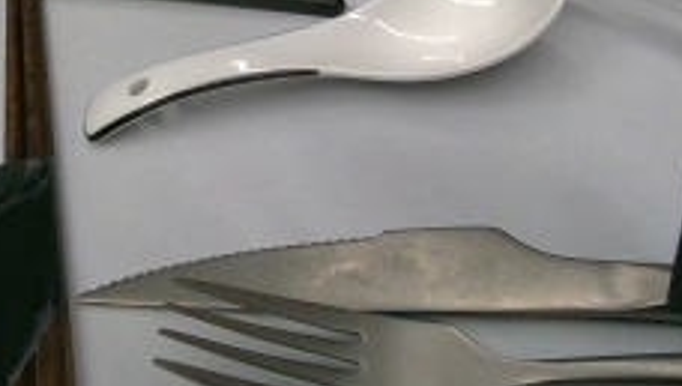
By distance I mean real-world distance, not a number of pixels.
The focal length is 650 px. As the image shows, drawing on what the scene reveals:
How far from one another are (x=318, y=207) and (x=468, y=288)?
4.0 cm

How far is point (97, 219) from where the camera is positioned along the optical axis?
0.162 m

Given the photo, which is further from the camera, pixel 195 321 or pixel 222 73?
pixel 222 73

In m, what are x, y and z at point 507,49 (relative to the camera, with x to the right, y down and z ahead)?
(0.040, -0.035, 0.158)

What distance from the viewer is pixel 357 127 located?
0.555 feet

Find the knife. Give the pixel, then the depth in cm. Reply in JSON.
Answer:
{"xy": [384, 273], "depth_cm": 14.4}

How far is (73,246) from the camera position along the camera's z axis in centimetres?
15.9

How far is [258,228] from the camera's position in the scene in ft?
0.509

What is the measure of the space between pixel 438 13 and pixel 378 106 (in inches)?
1.20

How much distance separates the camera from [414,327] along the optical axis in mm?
136

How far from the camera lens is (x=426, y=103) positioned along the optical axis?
0.172 m

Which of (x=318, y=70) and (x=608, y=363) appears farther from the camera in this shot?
(x=318, y=70)

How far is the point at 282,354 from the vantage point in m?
0.137

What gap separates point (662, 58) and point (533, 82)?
3.3 centimetres

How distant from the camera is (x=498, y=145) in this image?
161 mm

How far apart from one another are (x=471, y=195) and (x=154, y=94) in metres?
0.085

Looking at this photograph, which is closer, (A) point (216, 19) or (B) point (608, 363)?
(B) point (608, 363)

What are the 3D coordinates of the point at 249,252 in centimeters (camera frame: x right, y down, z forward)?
(-2.1, 1.4, 15.1)
